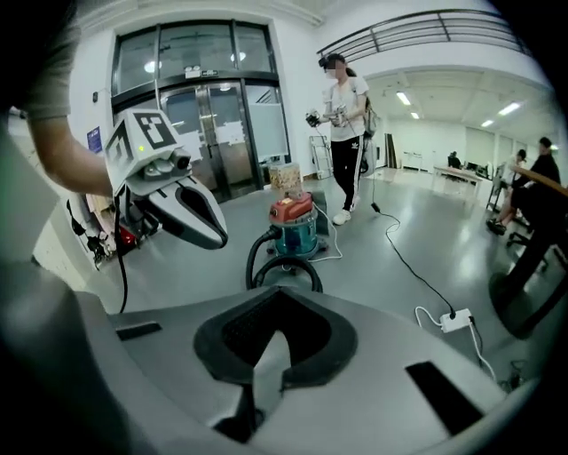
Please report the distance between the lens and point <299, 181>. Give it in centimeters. 316 centimeters
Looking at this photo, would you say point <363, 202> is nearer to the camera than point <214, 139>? yes
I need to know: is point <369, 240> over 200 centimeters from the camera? no
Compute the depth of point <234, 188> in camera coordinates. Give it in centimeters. 288 centimeters
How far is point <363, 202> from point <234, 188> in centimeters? 254 centimeters
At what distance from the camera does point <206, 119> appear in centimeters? 206 centimeters
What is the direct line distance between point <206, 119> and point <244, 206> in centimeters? 194 centimeters
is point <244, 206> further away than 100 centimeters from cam yes
